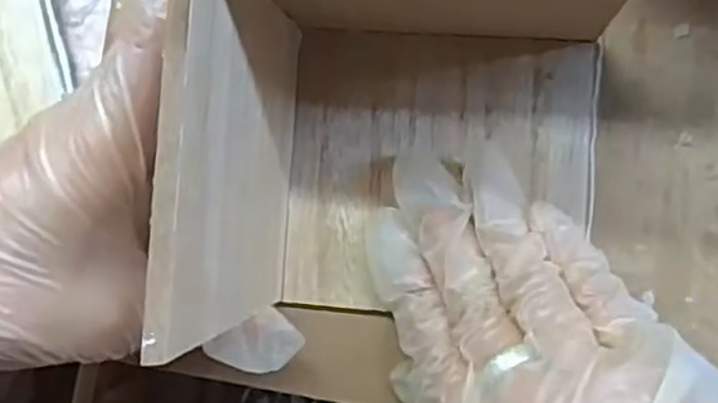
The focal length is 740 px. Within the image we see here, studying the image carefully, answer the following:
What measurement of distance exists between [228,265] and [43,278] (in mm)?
48

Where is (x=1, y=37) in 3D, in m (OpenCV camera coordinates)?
(-0.138, -0.063, 0.284)

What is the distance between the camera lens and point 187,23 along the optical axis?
164 mm

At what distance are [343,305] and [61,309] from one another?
0.096 metres

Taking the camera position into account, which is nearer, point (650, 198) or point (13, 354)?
point (13, 354)

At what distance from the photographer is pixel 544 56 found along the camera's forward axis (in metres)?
0.252

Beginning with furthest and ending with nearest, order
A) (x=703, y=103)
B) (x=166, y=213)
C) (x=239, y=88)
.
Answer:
1. (x=703, y=103)
2. (x=239, y=88)
3. (x=166, y=213)

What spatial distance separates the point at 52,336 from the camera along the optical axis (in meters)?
0.204

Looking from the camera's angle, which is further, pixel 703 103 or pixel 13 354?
pixel 703 103

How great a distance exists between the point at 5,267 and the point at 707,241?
21.3 centimetres

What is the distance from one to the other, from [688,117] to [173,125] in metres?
0.173

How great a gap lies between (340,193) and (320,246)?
20mm

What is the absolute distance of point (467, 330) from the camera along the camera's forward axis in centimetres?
22.7

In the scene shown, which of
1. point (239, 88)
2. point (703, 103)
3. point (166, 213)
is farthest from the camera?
point (703, 103)

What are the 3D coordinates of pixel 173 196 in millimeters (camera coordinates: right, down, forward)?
(-41, -1, 165)

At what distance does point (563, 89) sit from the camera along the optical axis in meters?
0.252

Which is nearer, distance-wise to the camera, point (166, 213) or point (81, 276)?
point (166, 213)

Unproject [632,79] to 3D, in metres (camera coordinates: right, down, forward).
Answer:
(0.094, -0.042, 0.250)

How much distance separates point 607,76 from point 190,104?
0.496ft

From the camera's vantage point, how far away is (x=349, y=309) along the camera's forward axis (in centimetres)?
26.3

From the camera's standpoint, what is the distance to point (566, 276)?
22.5 cm

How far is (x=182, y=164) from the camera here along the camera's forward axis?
166mm

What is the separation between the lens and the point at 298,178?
26.6cm
